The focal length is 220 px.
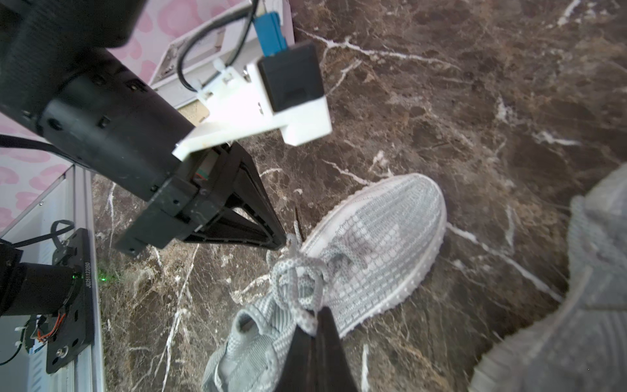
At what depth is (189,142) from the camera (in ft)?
0.392

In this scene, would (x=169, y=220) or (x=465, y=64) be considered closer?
(x=169, y=220)

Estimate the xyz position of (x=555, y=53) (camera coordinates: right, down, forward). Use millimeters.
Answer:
(252, -138, 226)

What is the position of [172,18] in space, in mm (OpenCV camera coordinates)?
(-290, -346, 456)

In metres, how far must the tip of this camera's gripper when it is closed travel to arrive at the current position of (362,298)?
0.087

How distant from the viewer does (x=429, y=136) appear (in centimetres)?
23.9

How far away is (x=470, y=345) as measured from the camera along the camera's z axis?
0.551 feet

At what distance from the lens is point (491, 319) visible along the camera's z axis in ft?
0.556

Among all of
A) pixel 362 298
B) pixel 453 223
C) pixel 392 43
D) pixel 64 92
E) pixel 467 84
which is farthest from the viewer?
pixel 392 43

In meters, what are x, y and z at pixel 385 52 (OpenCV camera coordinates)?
(0.104, -0.188, 0.306)

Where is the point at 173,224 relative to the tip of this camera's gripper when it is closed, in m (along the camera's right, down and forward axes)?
(-0.077, -0.036, 0.027)

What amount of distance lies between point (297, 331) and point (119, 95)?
13.5cm

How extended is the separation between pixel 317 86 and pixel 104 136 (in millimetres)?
110

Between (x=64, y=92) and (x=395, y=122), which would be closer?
(x=64, y=92)

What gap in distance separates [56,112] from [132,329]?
11.34 inches

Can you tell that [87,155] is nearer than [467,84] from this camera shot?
Yes

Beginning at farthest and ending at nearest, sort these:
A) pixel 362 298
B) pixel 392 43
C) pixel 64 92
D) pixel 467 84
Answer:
1. pixel 392 43
2. pixel 467 84
3. pixel 362 298
4. pixel 64 92

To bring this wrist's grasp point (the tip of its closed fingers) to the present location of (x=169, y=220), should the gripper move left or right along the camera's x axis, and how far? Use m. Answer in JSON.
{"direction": "left", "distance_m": 0.079}

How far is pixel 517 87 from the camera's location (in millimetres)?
226

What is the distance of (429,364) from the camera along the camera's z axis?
17.2 cm

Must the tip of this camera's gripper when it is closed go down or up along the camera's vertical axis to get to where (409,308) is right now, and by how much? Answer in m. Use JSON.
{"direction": "down", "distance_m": 0.039}

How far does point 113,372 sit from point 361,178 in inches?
14.75

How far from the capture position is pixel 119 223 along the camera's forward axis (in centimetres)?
37.2

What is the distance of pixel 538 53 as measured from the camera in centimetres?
23.2

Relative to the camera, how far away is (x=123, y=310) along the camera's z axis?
0.300m

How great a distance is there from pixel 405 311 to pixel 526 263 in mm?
101

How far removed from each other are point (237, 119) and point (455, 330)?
0.215 meters
